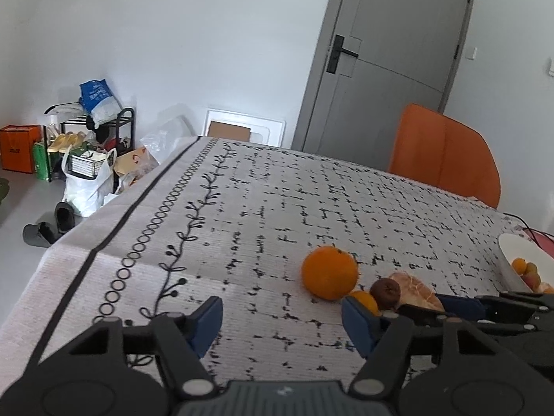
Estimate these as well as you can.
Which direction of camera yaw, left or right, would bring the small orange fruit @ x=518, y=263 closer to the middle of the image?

right

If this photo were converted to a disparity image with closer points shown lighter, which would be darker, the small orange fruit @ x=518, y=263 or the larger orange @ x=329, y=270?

the small orange fruit

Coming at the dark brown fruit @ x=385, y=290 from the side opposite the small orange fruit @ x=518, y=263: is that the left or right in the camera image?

left

